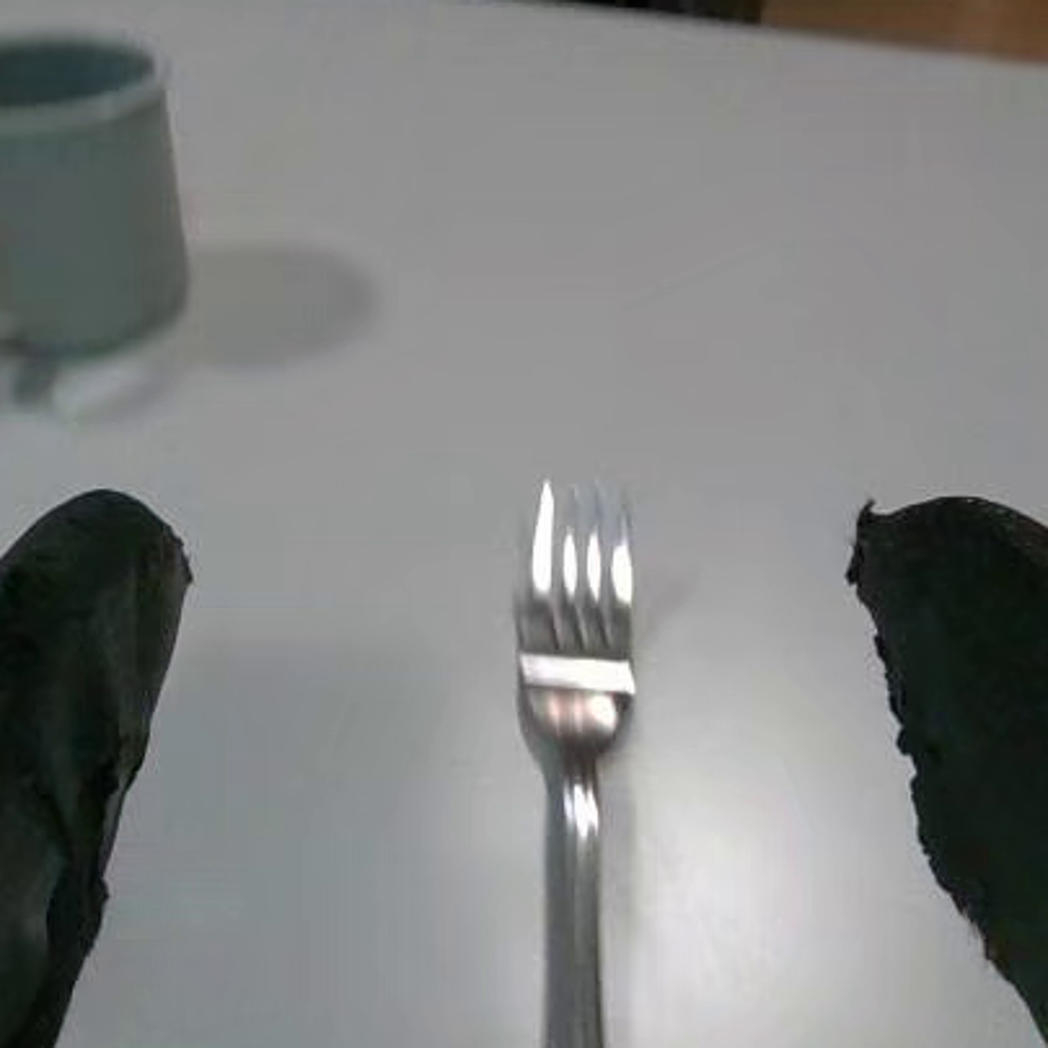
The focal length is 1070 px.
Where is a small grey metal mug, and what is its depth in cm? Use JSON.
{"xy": [40, 141], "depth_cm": 29.4}
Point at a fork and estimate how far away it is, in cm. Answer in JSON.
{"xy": [573, 606], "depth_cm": 25.1}
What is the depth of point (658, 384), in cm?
33.6
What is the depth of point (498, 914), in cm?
20.1
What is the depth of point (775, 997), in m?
0.188
